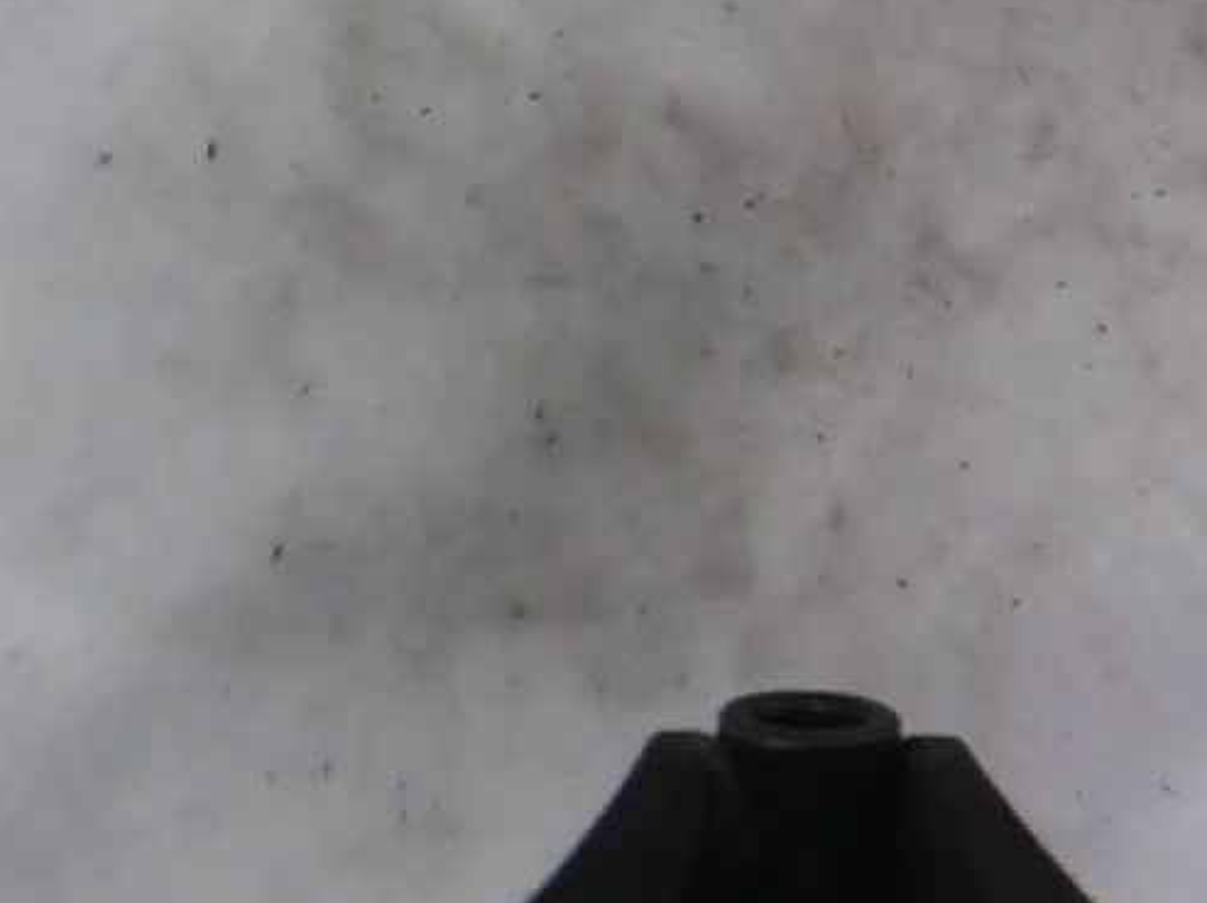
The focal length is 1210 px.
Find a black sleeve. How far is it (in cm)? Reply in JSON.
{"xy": [806, 891], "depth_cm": 10.5}
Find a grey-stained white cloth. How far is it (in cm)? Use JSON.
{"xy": [728, 316], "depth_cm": 15.7}
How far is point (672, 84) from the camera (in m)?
0.156
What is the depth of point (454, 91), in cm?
15.1
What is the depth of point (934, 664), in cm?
16.3
